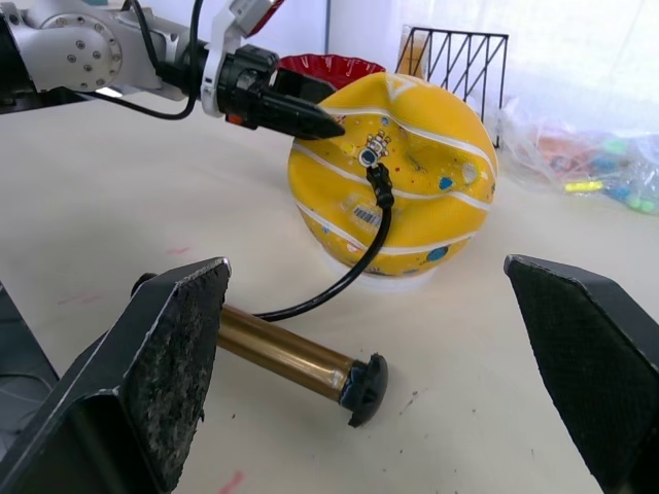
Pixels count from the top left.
How much more distant from the viewpoint is point [529, 132] than the ball @ [397, 179] (meters)? A rough figure will do. -> 0.24 metres
How much more distant from the viewpoint is point [132, 71] than point [633, 352] (meters)? A rough figure will do. -> 0.25 metres
How much more distant from the viewpoint is point [384, 241] than point [645, 320] (meters)? A rough figure will do. -> 0.25 metres
How much more distant from the viewpoint is point [297, 269] than point [391, 345] (meters)? A rough figure will do. -> 0.07 metres
Say how far point [132, 71] is from the ball @ [397, 179]. In meters, please. A rough figure will do. -> 0.23 metres
